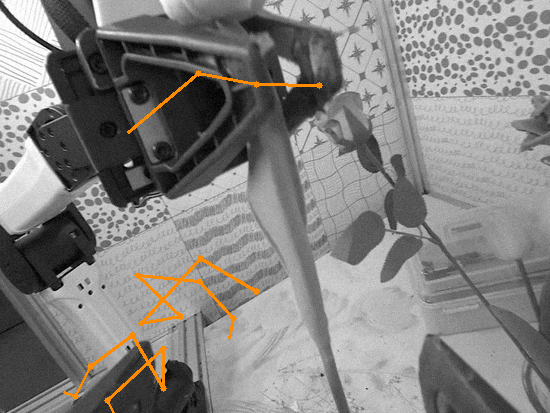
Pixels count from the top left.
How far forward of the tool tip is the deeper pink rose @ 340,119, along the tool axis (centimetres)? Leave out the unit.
24.7
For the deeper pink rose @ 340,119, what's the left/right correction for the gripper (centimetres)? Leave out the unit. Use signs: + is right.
5.8
